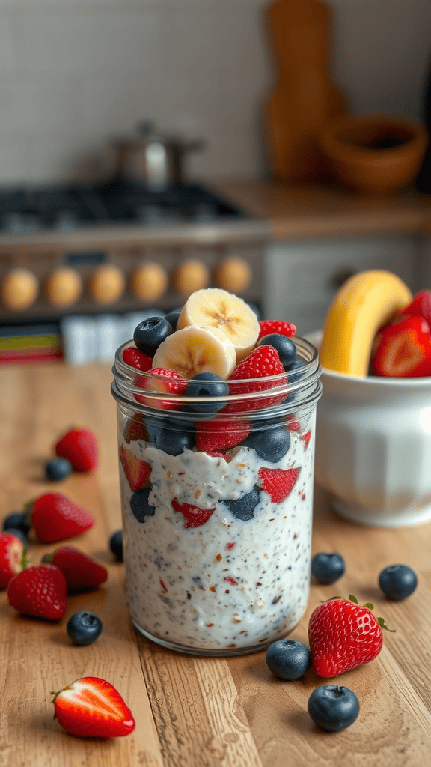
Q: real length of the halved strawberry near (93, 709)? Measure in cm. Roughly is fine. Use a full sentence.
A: Lengthwise, the halved strawberry near (93, 709) comes in at around 3 centimetres.
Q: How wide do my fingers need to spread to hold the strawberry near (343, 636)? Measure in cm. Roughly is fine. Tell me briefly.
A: The true width of the strawberry near (343, 636) is 3 centimetres.
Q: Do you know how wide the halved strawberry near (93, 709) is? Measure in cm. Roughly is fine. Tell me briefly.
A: The halved strawberry near (93, 709) has a width of 2 centimetres.
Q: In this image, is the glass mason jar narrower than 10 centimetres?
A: yes
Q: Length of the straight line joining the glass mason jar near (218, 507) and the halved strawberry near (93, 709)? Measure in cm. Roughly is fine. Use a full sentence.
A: The halved strawberry near (93, 709) lies at a distance from the glass mason jar near (218, 507) of about 9 centimetres.
